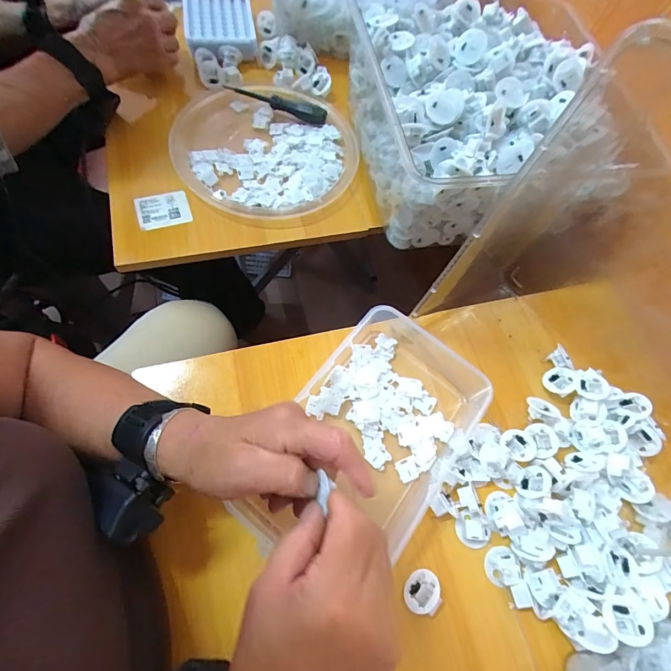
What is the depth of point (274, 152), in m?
0.491
